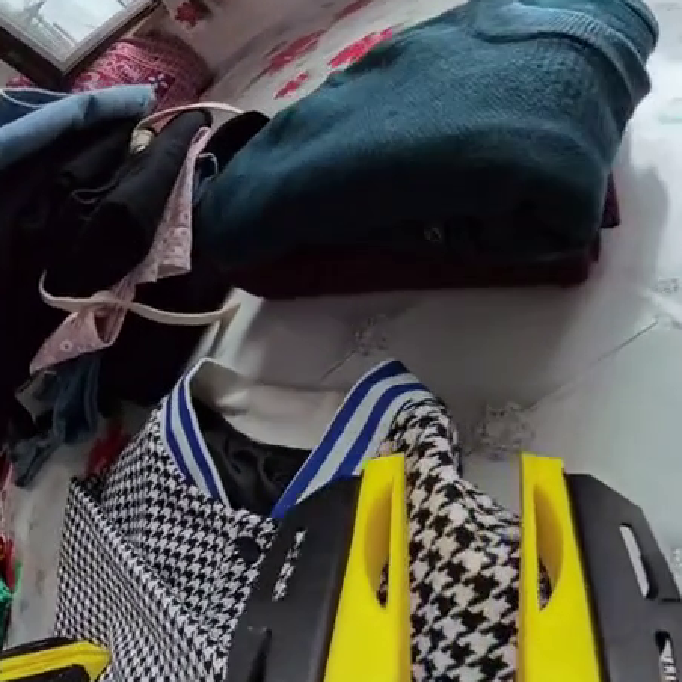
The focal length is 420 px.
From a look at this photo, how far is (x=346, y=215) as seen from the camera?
0.23m

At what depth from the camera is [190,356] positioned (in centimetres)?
41.8

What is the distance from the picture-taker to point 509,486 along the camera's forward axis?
0.617 feet

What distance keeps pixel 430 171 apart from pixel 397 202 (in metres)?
0.03

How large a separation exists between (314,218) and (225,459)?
0.16m

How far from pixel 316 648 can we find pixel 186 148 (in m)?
0.41

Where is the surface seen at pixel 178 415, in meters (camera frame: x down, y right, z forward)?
(0.046, -0.115, 0.292)

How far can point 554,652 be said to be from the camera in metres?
0.05

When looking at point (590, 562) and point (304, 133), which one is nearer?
point (590, 562)

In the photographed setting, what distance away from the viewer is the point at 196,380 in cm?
30.8

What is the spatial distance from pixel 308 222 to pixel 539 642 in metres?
0.23

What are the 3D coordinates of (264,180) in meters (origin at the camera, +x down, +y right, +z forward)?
(-0.095, -0.047, 0.252)

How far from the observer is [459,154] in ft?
0.58

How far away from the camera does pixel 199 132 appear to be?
395 millimetres

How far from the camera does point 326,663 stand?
0.192ft

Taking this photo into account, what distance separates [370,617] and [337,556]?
0.057 ft

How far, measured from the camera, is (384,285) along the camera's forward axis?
0.29 meters

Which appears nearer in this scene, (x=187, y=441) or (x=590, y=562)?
(x=590, y=562)

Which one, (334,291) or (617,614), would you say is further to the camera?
(334,291)

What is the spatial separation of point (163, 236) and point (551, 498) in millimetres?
350

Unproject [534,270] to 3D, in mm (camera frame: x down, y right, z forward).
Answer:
(-42, 100, 215)
